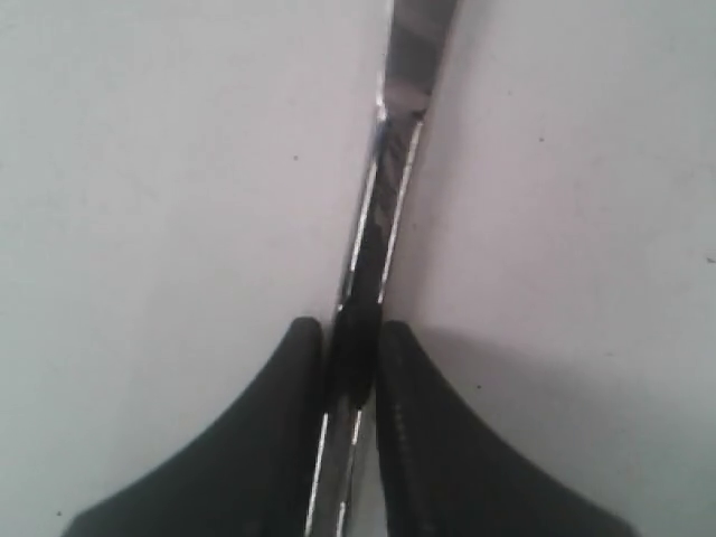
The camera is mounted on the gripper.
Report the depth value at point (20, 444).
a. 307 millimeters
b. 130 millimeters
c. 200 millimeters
b.
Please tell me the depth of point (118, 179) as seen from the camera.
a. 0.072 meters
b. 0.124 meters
b.
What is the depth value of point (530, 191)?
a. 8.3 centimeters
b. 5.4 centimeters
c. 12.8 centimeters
c.
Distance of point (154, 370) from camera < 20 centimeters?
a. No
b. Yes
b.
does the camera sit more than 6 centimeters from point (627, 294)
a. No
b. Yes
b.
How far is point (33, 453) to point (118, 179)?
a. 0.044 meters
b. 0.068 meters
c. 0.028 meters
b.
